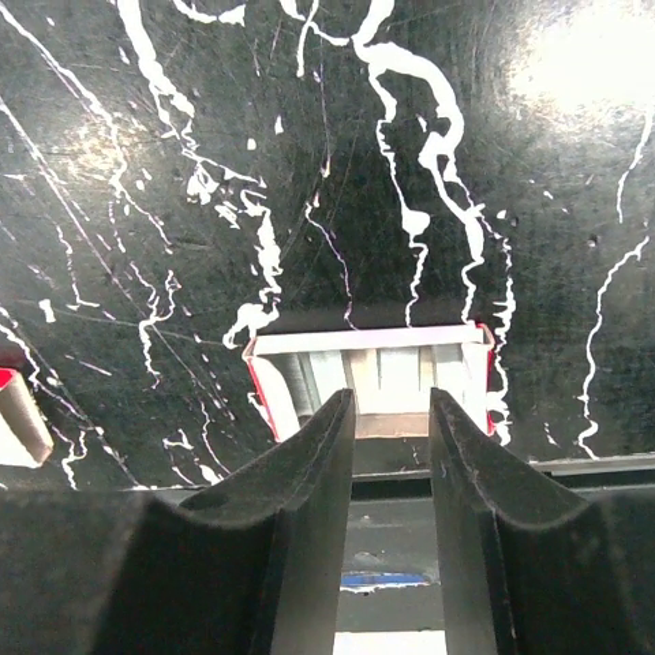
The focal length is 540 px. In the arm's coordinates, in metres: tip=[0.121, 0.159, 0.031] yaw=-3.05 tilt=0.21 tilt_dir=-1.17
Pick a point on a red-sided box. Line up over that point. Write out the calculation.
Red-sided box: pixel (3, 430)
Where the gripper would land: (395, 362)
Error right in the image ~ -0.130 m
Error up in the image ~ -0.028 m
Image right, in the arm's axes = (cos(yaw), sin(yaw)) = (cos(-3.05), sin(-3.05)) = (-0.996, -0.091)
Image up, in the arm's axes = (-sin(yaw), cos(yaw)) = (0.091, -0.996)
Move = error right * image right + error up * image up = -0.130 * (-0.996, -0.091) + (-0.028) * (0.091, -0.996) = (0.127, 0.040) m
Goal = tip + move = (0.121, 0.159) + (0.127, 0.040) = (0.248, 0.199) m
Distance to move = sqrt(0.127**2 + 0.040**2) = 0.133 m
Lined up before moving (within 0.02 m)? 0.133 >= 0.02, so no
